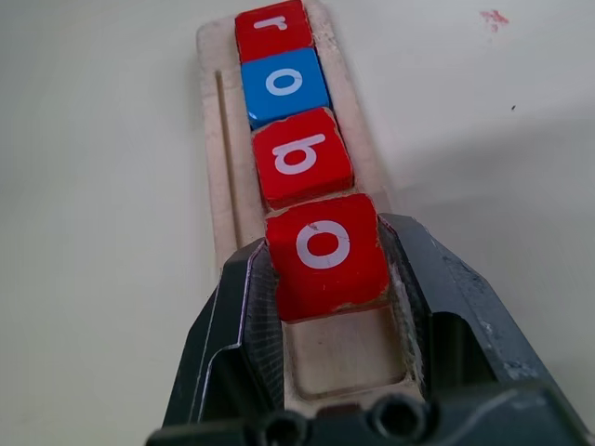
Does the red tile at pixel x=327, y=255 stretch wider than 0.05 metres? no
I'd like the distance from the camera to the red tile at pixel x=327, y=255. about 9.4 centimetres
